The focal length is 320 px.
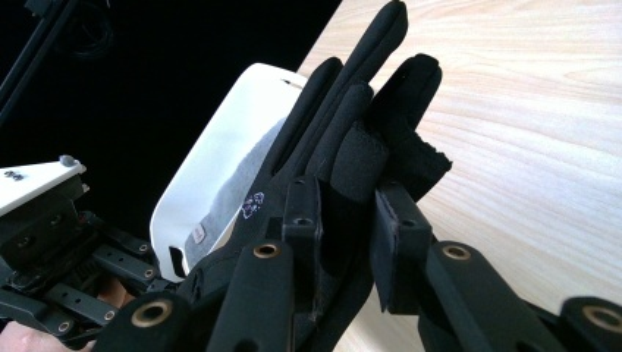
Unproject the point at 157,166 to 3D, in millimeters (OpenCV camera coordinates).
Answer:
(-496, -35, 1035)

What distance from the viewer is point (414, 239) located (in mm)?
72

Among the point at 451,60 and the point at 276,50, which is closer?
the point at 451,60

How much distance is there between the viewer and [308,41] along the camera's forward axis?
1.11 meters

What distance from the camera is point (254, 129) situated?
0.49 m

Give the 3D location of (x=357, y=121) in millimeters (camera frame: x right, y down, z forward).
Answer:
(14, -17, 95)

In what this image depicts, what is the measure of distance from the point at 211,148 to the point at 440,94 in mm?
318

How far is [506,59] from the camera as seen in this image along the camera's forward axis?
0.28m

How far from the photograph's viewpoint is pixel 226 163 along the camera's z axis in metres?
0.49

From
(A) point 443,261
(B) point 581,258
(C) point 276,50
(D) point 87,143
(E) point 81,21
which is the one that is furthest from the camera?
(C) point 276,50

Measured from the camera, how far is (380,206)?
0.09 m

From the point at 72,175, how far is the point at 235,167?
1.031 feet

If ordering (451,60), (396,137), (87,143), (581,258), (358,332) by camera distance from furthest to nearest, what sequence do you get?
1. (87,143)
2. (451,60)
3. (358,332)
4. (581,258)
5. (396,137)

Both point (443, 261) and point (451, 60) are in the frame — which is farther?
point (451, 60)

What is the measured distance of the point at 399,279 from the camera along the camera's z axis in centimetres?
7.5

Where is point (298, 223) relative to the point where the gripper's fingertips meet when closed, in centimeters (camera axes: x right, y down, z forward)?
(-1.2, 0.3, -3.6)

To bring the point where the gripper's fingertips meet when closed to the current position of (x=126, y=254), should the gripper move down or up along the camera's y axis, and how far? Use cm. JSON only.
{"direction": "down", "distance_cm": 4.3}

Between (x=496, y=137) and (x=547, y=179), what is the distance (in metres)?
0.05

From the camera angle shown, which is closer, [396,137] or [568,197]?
[396,137]

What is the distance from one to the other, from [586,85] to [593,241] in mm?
116

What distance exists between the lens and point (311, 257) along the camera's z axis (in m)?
0.07

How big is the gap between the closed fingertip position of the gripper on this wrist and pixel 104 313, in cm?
16.0

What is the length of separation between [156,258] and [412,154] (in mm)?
188

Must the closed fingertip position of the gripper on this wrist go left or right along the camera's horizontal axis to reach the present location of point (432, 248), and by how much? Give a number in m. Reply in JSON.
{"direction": "right", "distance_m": 0.018}

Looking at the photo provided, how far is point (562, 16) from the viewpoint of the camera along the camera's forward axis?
0.866 ft

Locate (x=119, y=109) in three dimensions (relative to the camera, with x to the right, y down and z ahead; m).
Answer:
(-0.558, -0.199, 0.928)

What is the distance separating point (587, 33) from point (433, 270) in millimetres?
290
